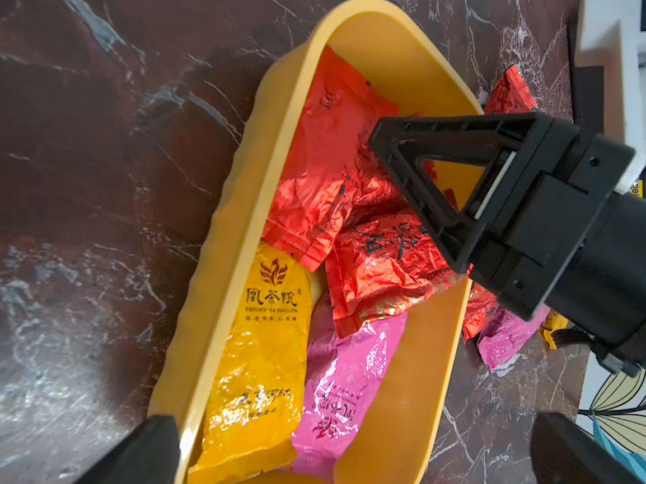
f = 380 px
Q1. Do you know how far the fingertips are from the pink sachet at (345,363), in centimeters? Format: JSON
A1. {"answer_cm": 13}

